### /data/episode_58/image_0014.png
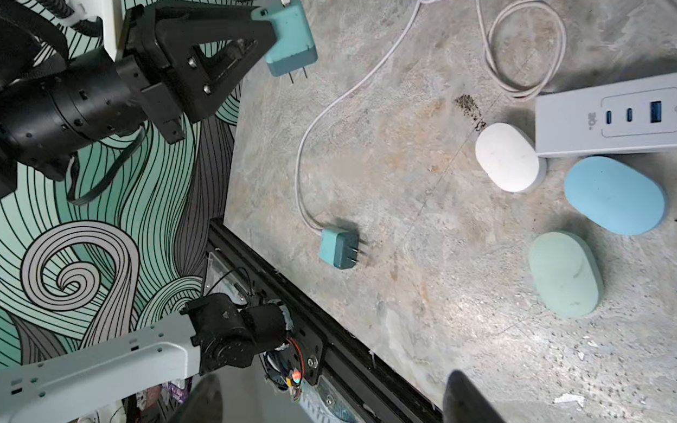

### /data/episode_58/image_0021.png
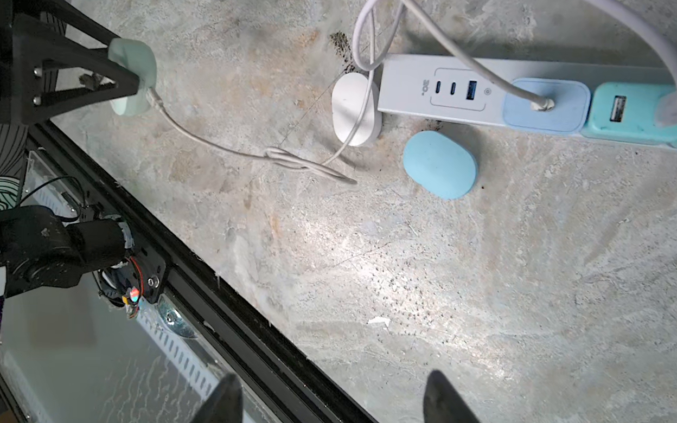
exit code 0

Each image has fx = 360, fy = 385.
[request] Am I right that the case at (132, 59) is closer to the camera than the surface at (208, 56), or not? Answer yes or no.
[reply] Yes.
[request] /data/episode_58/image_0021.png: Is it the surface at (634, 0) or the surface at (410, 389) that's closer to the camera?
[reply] surface at (634, 0)
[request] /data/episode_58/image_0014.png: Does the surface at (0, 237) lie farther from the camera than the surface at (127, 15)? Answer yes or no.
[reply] Yes.
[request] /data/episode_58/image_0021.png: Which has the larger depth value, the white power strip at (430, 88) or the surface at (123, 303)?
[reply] surface at (123, 303)
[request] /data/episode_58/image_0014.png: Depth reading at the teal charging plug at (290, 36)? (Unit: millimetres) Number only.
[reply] 269
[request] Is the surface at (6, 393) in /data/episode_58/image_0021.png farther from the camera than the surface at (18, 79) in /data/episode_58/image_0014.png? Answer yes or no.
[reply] Yes.
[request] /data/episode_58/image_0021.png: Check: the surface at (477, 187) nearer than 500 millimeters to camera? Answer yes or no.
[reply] Yes.
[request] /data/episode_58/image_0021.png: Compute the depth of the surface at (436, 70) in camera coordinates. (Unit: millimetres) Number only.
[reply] 270
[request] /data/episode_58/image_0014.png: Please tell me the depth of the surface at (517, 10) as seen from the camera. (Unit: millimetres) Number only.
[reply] 300
